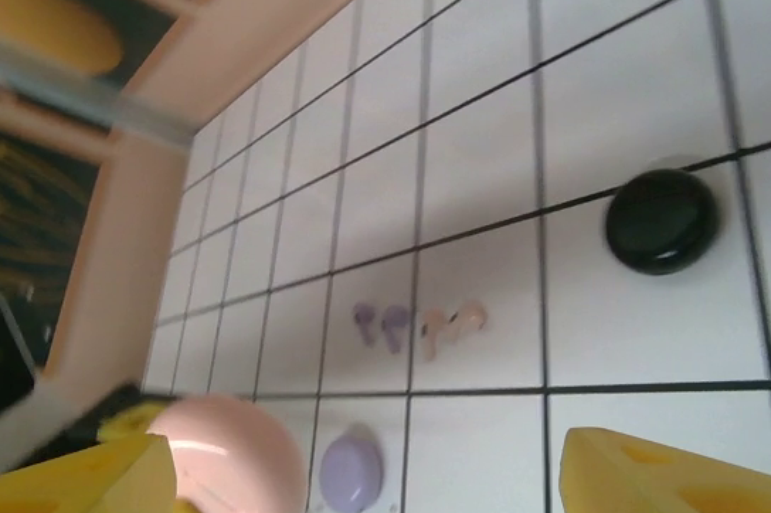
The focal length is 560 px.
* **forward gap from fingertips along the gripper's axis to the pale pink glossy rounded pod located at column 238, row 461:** 3.6 cm
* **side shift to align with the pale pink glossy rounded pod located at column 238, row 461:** 3.2 cm to the left
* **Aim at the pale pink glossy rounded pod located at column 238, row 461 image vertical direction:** down
